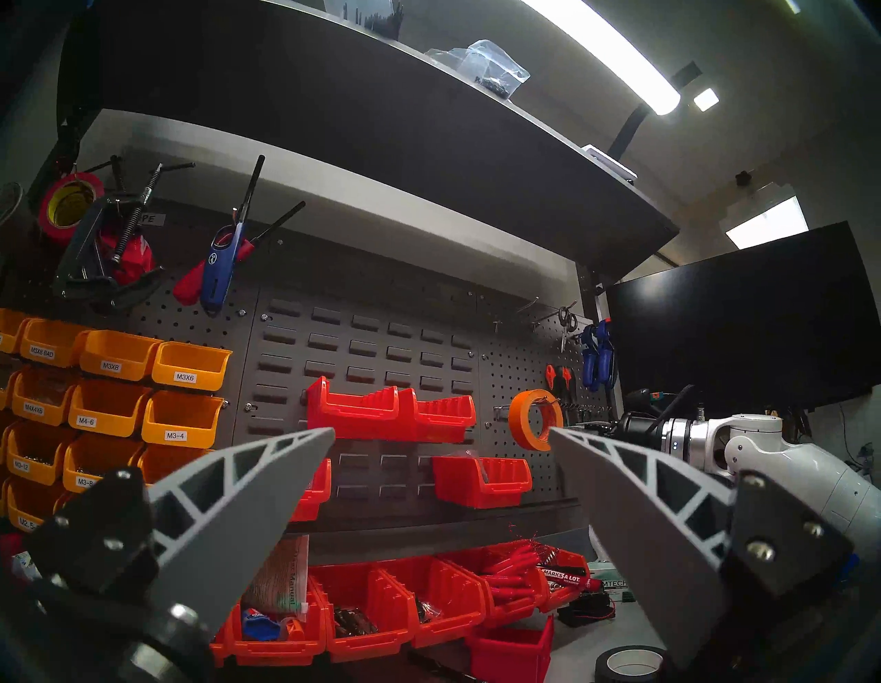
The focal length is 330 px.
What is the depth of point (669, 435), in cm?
46.9
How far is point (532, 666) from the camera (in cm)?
35.9
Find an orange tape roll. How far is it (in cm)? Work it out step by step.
Pixel: (518, 416)
Edges: (535, 389), (535, 450)
Size in the image = 450 - 389 = 61 px
Actual size ≈ 11.4 cm
Distance = focal length × actual size / size in the image = 330 × 11.4 / 61 = 61.7 cm
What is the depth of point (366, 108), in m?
0.556
